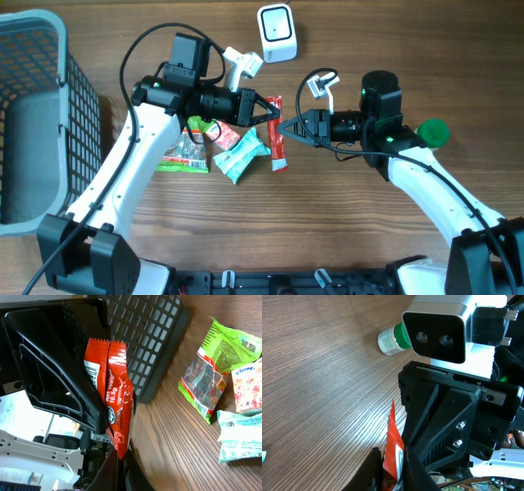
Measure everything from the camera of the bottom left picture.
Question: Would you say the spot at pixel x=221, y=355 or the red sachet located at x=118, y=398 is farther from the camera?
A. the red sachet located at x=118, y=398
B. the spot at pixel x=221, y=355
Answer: B

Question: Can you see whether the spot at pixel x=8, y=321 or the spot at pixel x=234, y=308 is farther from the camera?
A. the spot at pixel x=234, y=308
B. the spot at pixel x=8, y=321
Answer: A

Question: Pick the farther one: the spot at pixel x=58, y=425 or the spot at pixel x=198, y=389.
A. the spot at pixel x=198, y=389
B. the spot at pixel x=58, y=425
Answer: B

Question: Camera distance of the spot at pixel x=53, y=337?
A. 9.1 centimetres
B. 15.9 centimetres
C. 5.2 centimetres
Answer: A

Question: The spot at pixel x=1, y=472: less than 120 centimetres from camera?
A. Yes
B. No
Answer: B

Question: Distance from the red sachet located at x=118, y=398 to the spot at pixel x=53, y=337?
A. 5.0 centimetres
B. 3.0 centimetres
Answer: A

